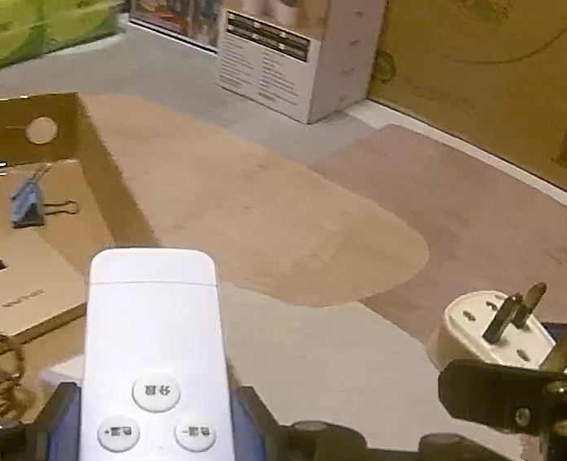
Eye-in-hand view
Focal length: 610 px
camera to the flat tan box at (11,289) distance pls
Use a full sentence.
The flat tan box at (11,289) lies at roughly 34.8 centimeters from the camera.

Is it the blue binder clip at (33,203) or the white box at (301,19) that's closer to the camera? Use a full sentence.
In the depth comparison of the blue binder clip at (33,203) and the white box at (301,19), the closer one is the blue binder clip.

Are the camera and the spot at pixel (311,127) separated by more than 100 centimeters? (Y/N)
N

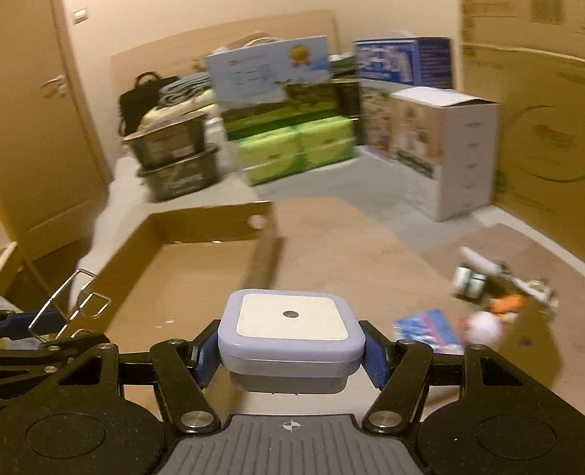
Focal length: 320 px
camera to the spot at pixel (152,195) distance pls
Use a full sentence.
The spot at pixel (152,195) lies at roughly 71.6 centimeters from the camera.

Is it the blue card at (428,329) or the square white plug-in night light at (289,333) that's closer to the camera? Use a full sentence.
In the depth comparison of the blue card at (428,329) and the square white plug-in night light at (289,333), the closer one is the square white plug-in night light.

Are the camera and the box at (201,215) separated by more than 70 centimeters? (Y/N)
N

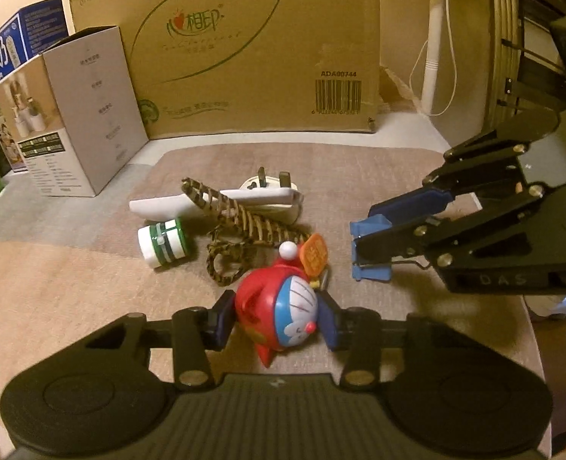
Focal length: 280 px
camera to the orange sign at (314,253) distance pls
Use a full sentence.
The orange sign at (314,253) lies at roughly 16.1 centimeters from the camera.

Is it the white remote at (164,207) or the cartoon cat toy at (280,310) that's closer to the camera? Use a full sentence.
In the depth comparison of the white remote at (164,207) and the cartoon cat toy at (280,310), the closer one is the cartoon cat toy.

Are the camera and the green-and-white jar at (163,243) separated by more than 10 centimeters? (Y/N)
Y

